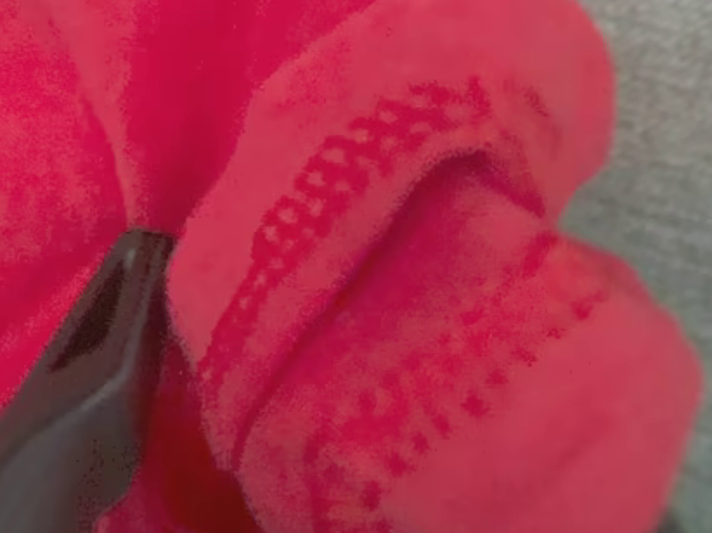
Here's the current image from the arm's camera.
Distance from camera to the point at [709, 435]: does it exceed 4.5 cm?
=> Yes
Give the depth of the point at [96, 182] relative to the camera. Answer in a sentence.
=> The point at [96, 182] lies at roughly 10.4 cm from the camera.
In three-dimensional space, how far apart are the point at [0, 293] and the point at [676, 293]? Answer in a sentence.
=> The point at [0, 293] and the point at [676, 293] sit about 8.3 cm from each other.
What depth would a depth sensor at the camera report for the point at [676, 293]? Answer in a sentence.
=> The camera's distance to the point at [676, 293] comes out to 9.3 cm.
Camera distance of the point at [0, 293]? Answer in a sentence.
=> Seen from the camera, the point at [0, 293] lies at a depth of 11.2 cm.
